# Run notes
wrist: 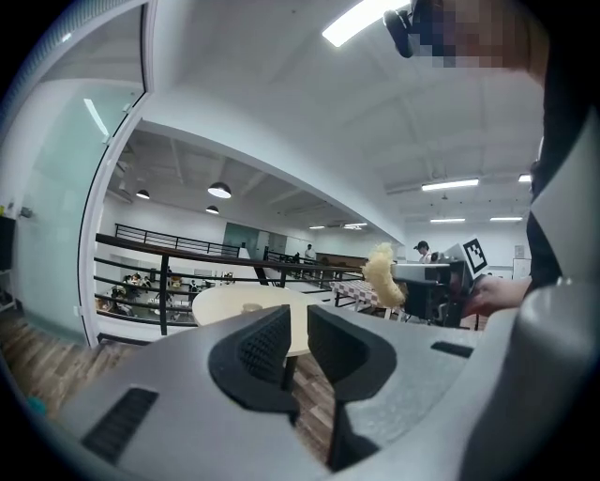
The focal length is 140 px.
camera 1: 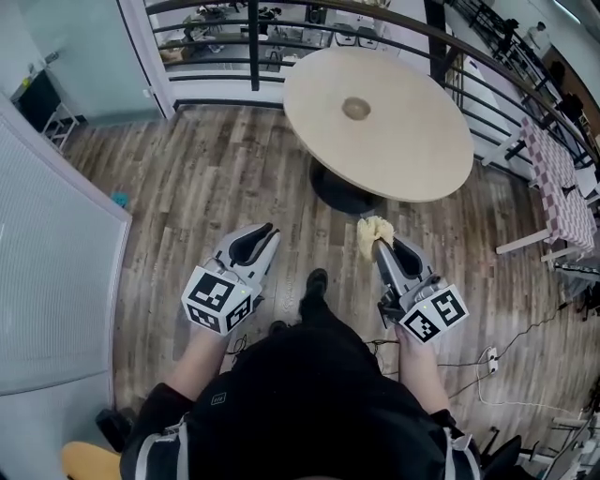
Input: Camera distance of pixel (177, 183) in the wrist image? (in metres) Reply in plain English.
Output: Maybe 3.38 metres.
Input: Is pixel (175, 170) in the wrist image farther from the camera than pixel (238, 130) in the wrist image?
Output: yes
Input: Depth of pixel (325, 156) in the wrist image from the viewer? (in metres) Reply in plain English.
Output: That's 1.78 metres.
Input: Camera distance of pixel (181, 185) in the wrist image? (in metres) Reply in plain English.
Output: Looks like 3.47 metres.
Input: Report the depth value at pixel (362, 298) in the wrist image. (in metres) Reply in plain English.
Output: Around 1.65 metres.
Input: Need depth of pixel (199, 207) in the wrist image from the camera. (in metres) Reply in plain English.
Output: The depth is 3.94 metres.
